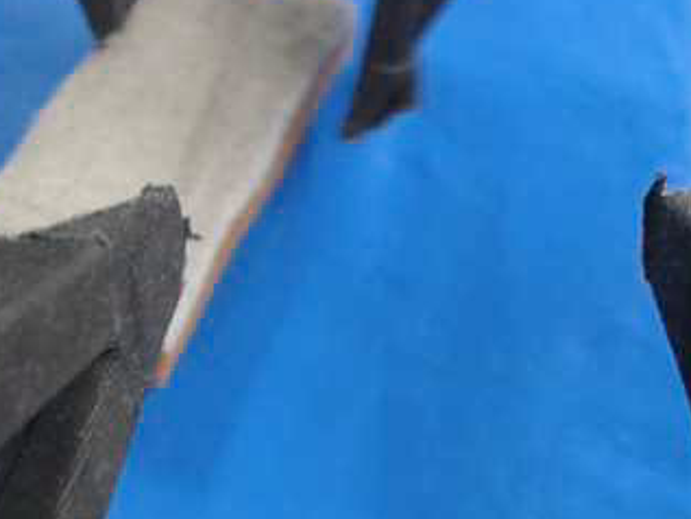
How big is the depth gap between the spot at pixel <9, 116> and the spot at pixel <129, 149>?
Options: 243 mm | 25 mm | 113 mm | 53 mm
53 mm
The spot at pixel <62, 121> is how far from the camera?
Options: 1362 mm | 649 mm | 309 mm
309 mm
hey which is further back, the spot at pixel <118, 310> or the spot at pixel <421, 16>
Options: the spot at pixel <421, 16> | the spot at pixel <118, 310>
the spot at pixel <421, 16>
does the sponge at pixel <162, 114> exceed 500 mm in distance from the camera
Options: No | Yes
No
